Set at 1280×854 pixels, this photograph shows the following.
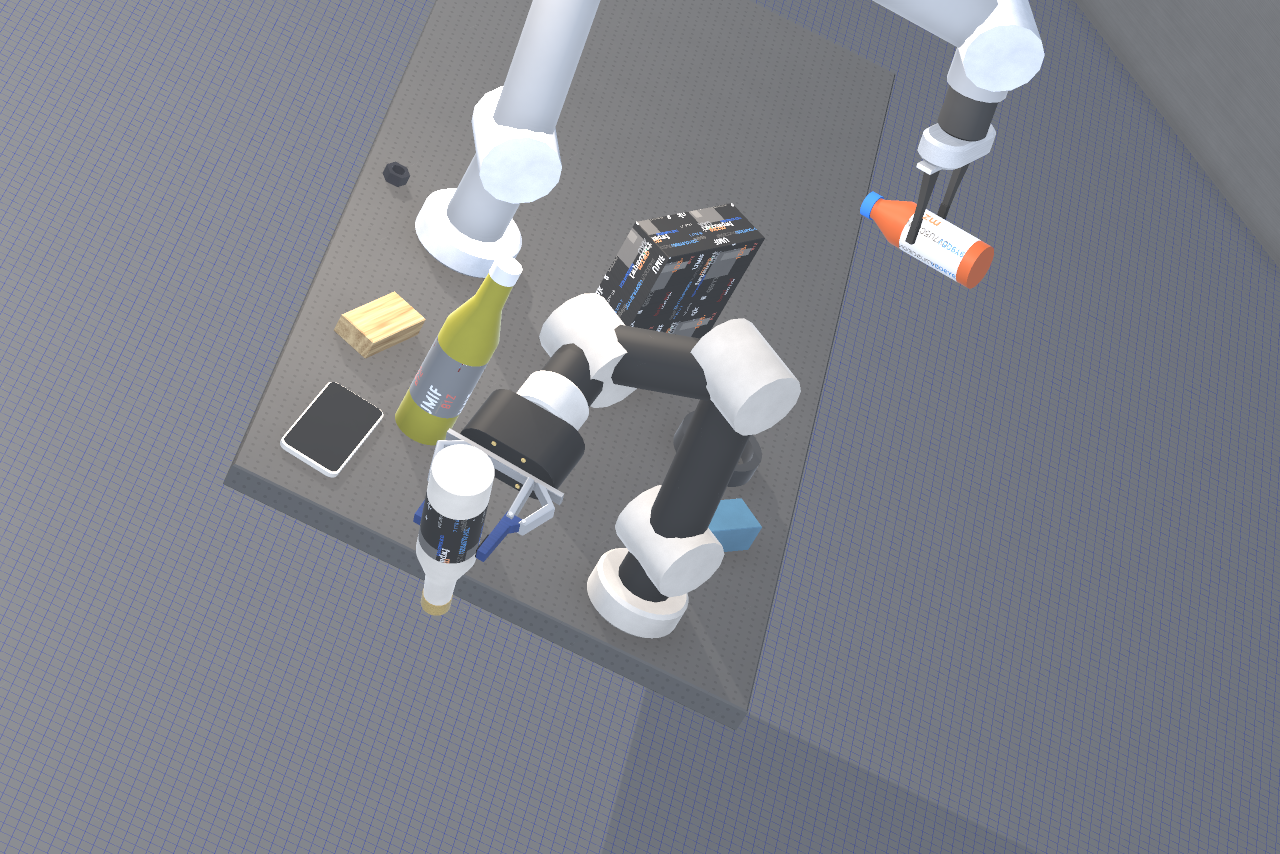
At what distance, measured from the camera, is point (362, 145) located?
6.058 meters

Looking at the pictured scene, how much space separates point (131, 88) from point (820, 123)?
1226 mm

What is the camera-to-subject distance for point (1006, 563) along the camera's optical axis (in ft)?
19.628

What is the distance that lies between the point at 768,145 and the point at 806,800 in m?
0.898

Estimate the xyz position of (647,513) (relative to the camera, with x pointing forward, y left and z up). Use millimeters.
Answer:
(4173, -8, -88)

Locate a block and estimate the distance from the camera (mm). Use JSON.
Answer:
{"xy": [379, 324], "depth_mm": 4379}

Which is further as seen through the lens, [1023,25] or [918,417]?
[918,417]

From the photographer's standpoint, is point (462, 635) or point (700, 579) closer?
point (700, 579)

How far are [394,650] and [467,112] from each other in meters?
0.786

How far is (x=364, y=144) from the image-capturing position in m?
6.062

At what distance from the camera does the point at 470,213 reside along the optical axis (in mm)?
4542

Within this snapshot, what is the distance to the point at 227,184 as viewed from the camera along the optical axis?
5833 mm

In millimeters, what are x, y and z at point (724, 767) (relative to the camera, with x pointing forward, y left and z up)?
(5347, -111, -446)

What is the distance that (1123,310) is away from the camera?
6.673m

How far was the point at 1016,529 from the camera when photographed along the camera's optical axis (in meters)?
6.060

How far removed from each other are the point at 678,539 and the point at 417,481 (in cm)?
29.3

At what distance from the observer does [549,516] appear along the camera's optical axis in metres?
3.984

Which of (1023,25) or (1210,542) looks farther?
(1210,542)
